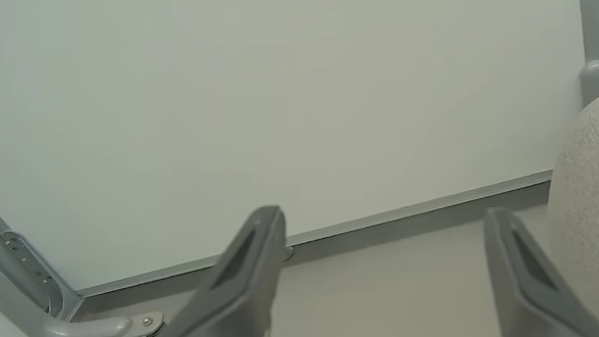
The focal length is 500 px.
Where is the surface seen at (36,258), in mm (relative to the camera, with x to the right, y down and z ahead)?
(-480, 168, 967)

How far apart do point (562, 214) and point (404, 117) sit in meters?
0.356

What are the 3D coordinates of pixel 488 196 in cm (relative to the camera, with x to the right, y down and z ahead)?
(31.9, 4.5, 81.0)

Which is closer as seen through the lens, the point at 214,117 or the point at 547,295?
the point at 547,295

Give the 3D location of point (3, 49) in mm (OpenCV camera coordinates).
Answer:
(-411, -164, 770)

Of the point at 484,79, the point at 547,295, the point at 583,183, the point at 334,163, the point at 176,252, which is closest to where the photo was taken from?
the point at 547,295

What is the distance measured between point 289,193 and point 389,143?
7.30 inches

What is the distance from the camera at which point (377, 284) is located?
2.671ft

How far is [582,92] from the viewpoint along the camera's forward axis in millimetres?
664

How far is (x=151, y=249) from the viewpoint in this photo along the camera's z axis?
930 mm

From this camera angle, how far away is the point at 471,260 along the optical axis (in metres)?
0.765

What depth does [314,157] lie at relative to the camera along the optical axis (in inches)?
30.93

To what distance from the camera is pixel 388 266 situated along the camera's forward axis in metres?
0.838

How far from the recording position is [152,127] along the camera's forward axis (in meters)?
0.800

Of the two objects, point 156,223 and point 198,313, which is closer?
point 198,313

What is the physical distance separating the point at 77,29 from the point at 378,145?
446 mm

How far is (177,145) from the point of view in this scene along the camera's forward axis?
81.2 centimetres

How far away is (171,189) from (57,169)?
185 mm

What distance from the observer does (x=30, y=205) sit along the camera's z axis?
91.3cm

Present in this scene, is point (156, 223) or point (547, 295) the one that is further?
point (156, 223)

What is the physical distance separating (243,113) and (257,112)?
0.022 m

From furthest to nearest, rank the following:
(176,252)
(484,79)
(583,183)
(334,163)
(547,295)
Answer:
(176,252), (334,163), (484,79), (583,183), (547,295)

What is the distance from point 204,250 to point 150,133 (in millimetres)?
233
